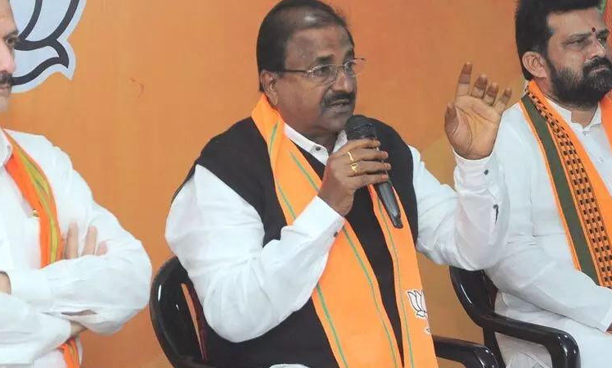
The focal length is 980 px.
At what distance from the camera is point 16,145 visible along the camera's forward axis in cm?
275

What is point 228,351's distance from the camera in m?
2.86

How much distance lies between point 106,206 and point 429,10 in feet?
5.59

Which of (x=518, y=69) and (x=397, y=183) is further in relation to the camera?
(x=518, y=69)

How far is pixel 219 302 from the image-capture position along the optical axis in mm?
2658

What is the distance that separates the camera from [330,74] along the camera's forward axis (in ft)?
9.53

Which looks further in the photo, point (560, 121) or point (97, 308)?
point (560, 121)

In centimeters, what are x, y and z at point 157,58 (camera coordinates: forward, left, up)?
(351, 53, 45)

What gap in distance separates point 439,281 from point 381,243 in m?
1.41

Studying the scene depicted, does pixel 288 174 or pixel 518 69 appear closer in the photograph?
pixel 288 174

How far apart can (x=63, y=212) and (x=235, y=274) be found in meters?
0.54

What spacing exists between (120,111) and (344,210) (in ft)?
3.75

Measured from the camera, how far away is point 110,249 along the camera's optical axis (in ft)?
8.74

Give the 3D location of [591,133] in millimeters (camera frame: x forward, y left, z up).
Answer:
(3837, -1106, 197)

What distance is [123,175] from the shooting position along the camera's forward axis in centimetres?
346

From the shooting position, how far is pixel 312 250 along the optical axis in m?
2.63

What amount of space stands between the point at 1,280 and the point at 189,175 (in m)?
0.73

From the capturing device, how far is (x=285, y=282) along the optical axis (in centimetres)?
262

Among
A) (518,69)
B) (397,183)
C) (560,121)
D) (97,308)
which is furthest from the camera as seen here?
(518,69)

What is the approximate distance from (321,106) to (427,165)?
57.1 inches

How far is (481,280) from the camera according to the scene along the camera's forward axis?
11.3 ft

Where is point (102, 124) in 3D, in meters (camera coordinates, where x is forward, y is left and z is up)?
(3.41, 0.71, 0.21)

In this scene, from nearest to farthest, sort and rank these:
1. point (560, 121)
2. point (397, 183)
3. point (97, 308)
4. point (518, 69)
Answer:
1. point (97, 308)
2. point (397, 183)
3. point (560, 121)
4. point (518, 69)
